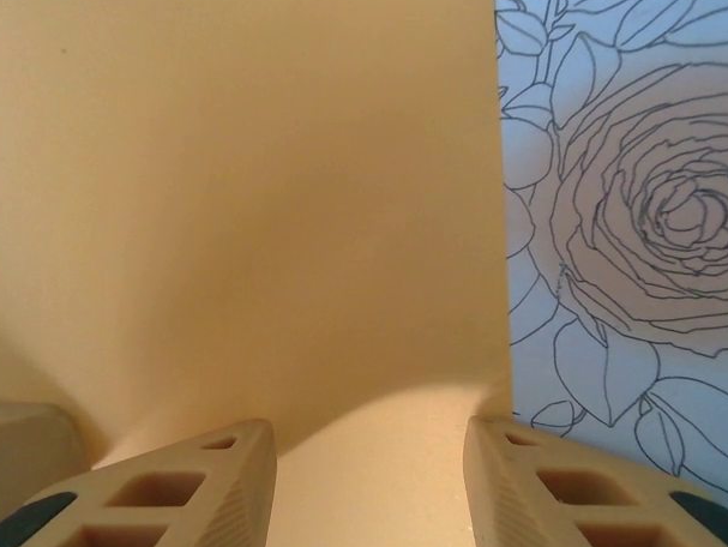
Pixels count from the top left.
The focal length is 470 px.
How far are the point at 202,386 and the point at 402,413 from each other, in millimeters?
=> 47 mm
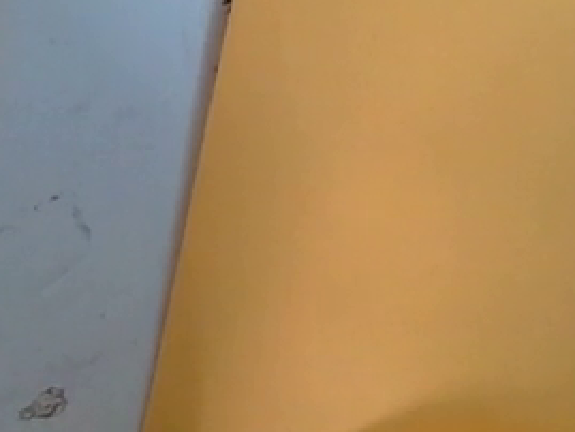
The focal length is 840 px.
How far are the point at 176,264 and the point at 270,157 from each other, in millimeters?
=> 14 mm
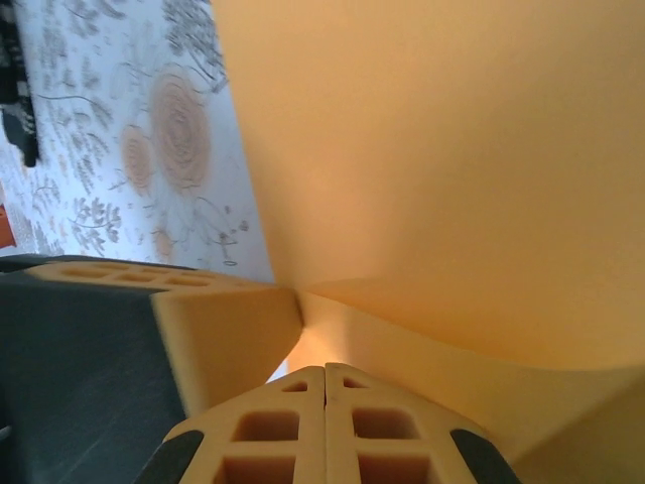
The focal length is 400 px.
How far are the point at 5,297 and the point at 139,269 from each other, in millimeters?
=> 38 mm
